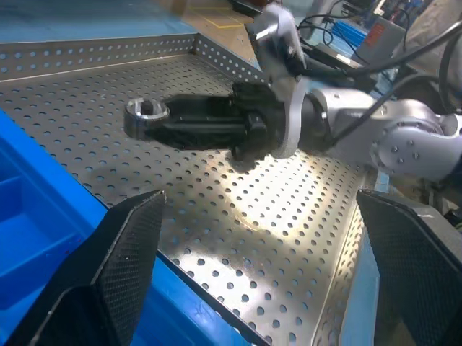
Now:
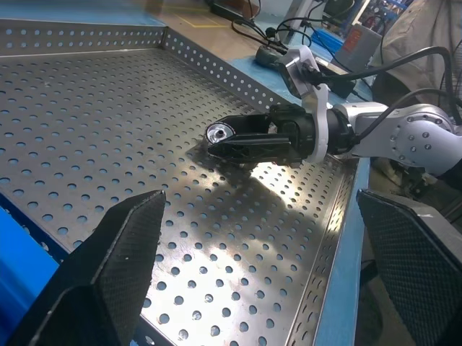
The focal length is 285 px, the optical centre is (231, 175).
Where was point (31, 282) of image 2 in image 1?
hidden
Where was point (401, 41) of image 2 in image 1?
[424, 35]
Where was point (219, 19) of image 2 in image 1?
[241, 17]
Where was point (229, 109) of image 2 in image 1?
hidden
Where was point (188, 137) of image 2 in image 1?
hidden
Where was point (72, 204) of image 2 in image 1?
hidden
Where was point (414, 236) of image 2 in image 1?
on the gripper
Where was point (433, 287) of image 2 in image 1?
on the gripper
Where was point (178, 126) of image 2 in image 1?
hidden
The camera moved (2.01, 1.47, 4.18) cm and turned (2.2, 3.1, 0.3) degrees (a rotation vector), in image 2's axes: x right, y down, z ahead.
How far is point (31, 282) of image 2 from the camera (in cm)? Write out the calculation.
Same point in image 1: hidden, so can't triangulate
Estimated depth ≈ 10.4 cm
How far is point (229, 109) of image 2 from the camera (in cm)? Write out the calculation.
Same point in image 1: hidden, so can't triangulate
Estimated depth ≈ 42.0 cm
